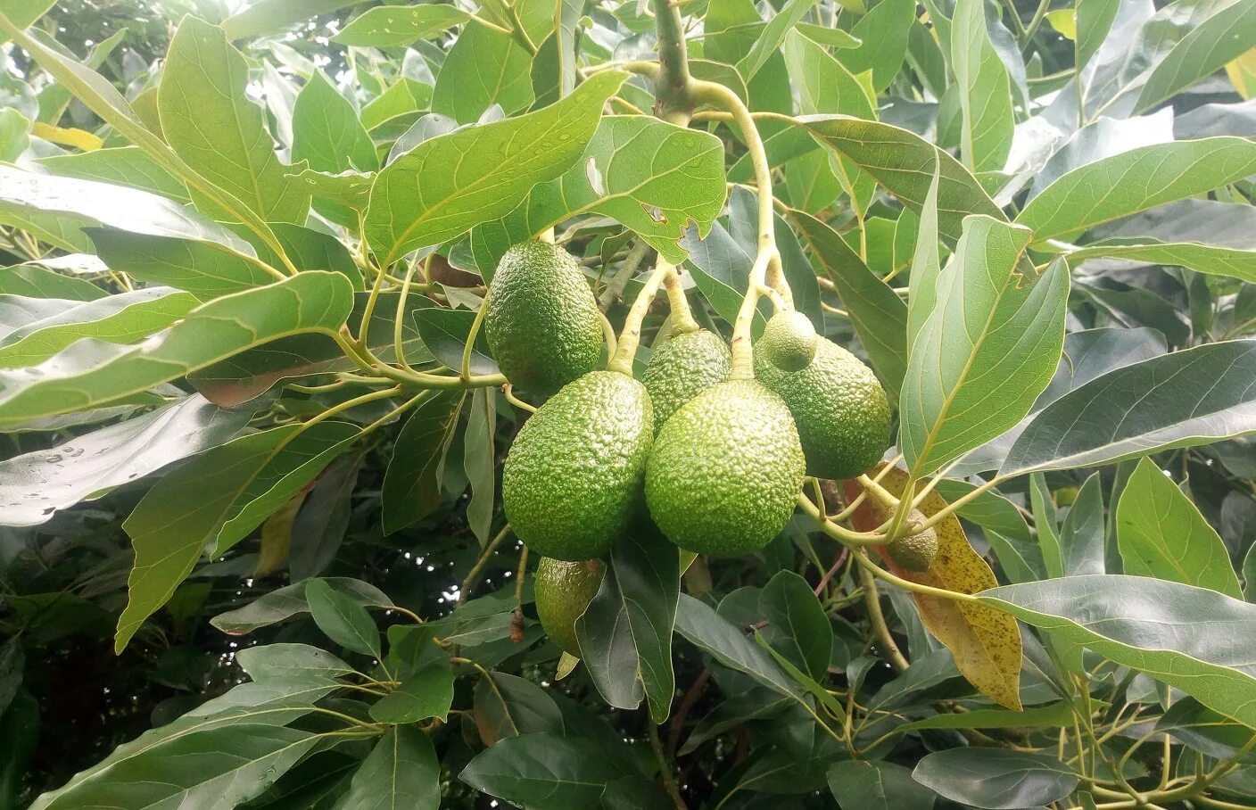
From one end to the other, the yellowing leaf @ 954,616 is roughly 16.1 cm.
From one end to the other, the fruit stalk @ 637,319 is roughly 6.5 cm.
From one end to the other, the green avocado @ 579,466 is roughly 9.2 cm.
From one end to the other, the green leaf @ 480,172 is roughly 13.6 cm.
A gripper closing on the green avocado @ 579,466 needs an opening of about 6.5 cm.
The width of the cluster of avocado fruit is 17.2 cm.
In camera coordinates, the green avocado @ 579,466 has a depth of 40.9 cm.
